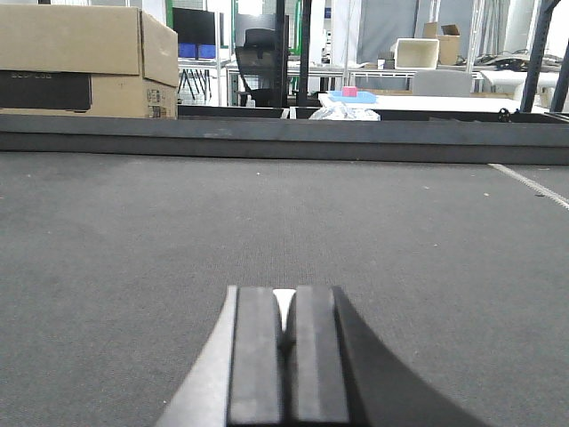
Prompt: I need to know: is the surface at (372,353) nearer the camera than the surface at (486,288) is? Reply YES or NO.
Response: YES

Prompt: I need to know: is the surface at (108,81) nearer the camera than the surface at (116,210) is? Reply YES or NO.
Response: NO

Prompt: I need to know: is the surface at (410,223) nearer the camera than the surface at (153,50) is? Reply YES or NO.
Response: YES

